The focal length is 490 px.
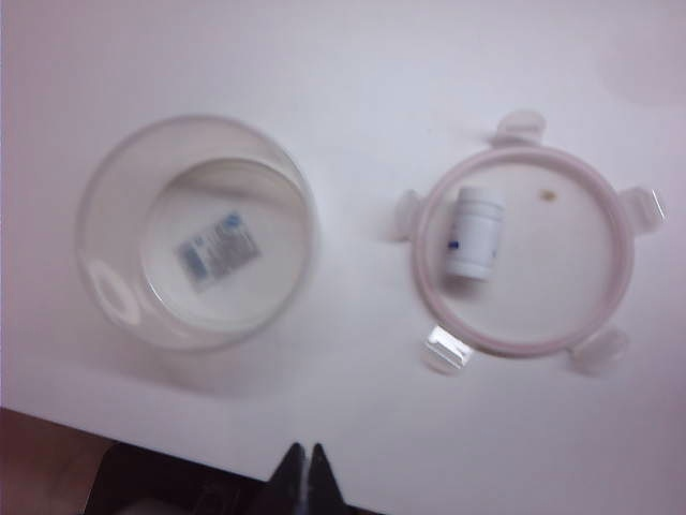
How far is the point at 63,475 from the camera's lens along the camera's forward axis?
1048 mm

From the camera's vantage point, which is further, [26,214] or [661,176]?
[26,214]

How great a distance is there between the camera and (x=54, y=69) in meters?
0.399

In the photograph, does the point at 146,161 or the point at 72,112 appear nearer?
the point at 146,161

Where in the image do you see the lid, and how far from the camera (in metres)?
[524, 258], 0.361 metres

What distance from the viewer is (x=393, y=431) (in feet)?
1.171

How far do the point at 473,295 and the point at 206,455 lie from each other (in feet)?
0.758

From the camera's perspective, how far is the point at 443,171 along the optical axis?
1.220 ft

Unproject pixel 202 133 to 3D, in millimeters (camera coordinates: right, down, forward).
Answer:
(-102, -85, 339)

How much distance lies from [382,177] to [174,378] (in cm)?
22.0

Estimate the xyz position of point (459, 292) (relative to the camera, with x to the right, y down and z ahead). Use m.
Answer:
(0.082, 0.027, 0.361)

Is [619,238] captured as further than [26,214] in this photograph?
No

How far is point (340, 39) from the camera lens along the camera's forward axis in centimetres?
38.6

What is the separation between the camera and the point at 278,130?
1.257 ft

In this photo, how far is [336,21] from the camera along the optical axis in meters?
0.388

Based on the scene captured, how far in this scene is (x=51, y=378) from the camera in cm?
37.7

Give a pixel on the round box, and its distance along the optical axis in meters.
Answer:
(198,231), 0.379 meters

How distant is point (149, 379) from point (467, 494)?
249 millimetres

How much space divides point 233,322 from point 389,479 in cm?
16.3
